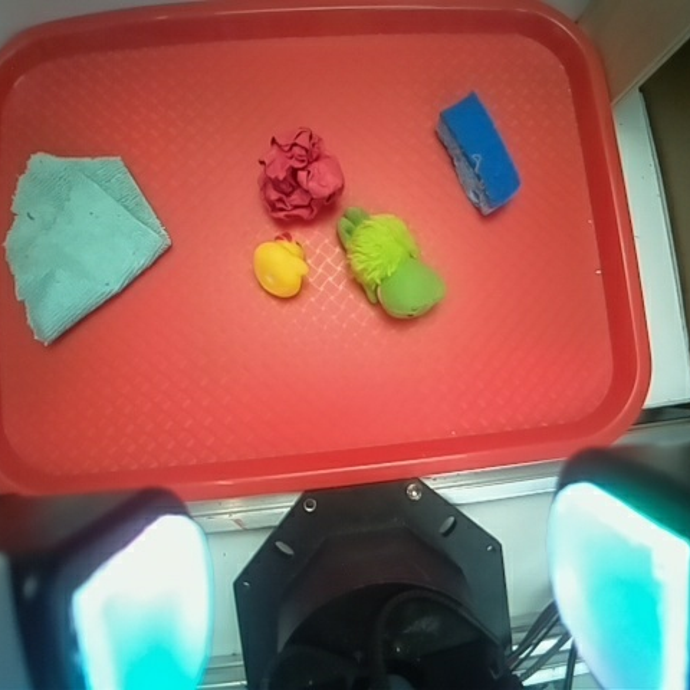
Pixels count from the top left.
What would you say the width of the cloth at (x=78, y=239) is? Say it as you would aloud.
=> three inches
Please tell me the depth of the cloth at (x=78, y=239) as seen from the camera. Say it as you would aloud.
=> ten inches
